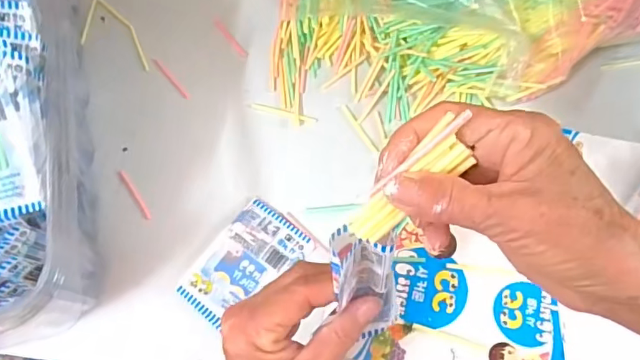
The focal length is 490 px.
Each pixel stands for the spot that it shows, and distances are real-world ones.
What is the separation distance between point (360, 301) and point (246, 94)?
0.934 feet

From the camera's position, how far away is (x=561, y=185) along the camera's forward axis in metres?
0.208

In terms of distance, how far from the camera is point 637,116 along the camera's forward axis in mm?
460

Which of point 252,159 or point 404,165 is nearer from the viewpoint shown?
point 404,165

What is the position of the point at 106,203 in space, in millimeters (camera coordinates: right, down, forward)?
(-194, 21, 444)

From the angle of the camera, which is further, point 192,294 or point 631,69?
point 631,69

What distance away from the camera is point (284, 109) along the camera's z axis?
1.577 feet

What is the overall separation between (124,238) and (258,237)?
4.66 inches

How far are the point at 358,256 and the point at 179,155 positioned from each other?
0.276 m

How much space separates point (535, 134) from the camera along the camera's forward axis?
214mm

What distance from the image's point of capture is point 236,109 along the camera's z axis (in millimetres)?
484

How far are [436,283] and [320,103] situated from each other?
20.2 cm

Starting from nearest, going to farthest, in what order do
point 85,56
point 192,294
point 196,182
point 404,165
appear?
point 404,165
point 192,294
point 196,182
point 85,56

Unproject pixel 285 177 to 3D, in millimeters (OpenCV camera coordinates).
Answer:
(-32, -3, 452)

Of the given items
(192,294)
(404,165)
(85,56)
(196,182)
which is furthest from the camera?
(85,56)

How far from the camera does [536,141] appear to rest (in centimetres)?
21.4

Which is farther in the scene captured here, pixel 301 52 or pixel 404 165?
pixel 301 52

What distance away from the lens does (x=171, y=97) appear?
0.493 metres

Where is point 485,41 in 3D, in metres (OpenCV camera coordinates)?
(0.159, -0.132, 0.469)

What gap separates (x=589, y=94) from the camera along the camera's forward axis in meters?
0.471

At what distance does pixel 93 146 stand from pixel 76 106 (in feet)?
0.145

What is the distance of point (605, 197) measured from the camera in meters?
0.206

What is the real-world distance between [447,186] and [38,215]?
0.291 metres
